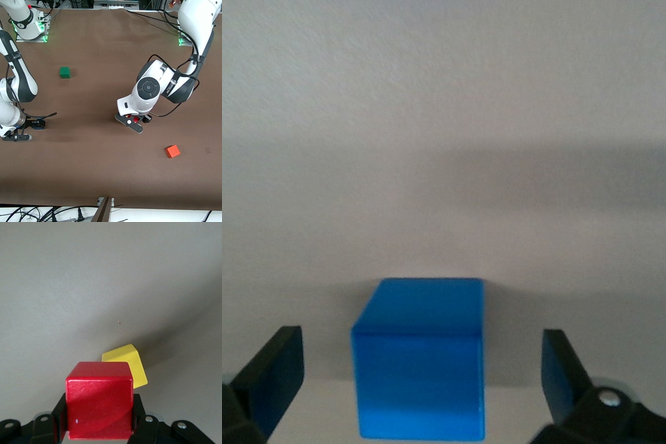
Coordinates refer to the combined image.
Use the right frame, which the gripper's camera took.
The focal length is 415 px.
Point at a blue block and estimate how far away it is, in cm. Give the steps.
Position in the image: (420, 356)
Edges: (353, 360), (483, 360)
Size in pixels = 483 − 353 = 130 px
Actual size ≈ 4.7 cm
Depth = focal length × actual size ÷ size in pixels = 415 × 4.7 ÷ 130 = 15.0 cm
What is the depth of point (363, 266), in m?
0.198
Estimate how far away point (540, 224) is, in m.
0.189
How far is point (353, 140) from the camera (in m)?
0.186
